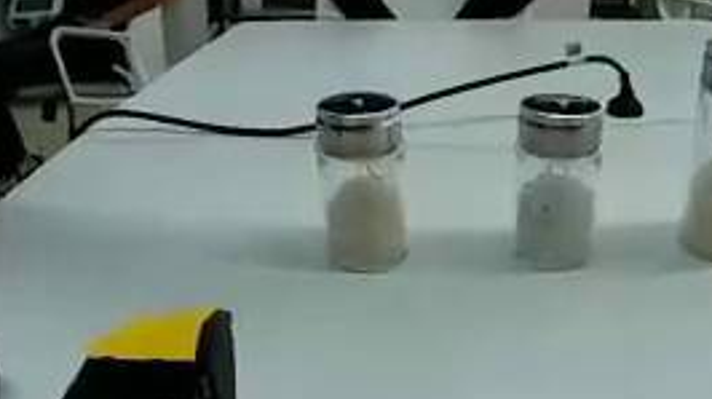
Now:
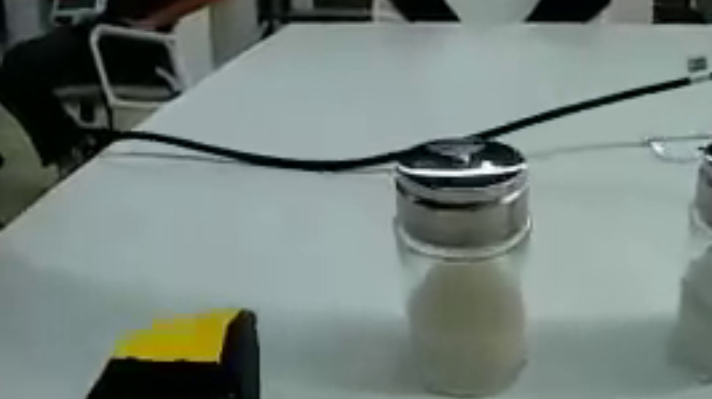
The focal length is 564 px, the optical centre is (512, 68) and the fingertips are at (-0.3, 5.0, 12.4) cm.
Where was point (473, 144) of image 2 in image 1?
[381, 98]
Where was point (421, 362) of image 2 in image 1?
[335, 250]
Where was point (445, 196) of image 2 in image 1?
[347, 122]
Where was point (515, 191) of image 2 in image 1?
[391, 119]
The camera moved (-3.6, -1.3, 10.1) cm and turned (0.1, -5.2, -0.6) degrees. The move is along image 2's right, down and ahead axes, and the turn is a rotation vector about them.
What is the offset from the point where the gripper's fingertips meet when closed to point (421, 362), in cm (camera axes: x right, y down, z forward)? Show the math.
Same point in image 1: (335, 250)
Lens distortion: too large to triangulate
Depth by eye: about 18.9 cm
Right of the camera: about -3.4 cm
Down from the camera: about 11.0 cm
Offset = (right, down, depth) - fingertips = (-3.4, 11.0, 18.9) - (-0.3, 5.0, 12.4) = (-3.1, 6.0, 6.5) cm
Is that point where the fingertips would close? no
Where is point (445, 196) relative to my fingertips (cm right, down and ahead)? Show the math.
Same point in image 1: (347, 122)
Lens distortion: small
Without the rotation = (347, 122) rotated by (-0.1, 5.2, 0.6) degrees = (401, 120)
Parallax in y = 120 - 196 = -76 px
Pixels from centre = 120 - 68 = 52 px
Depth = (focal length * move down - pixels from centre * move ahead) / parallax = (564 * (-1.3) - 52 * 10.1) / (-76) = (-733.2 - 525.2) / (-76) = -1258.4 / (-76) = 16.6 cm
Right of the camera = (x - centre x) * depth / focal length = (445 - 512) * 16.6 / 564 = -2.0 cm
Down from the camera = (y - centre y) * depth / focal length = (196 - 68) * 16.6 / 564 = 3.8 cm
Offset = (right, down, depth) - fingertips = (-2.0, 3.8, 16.6) - (-0.3, 5.0, 12.4) = (-1.7, -1.2, 4.2) cm
Is that point where the fingertips would close? no
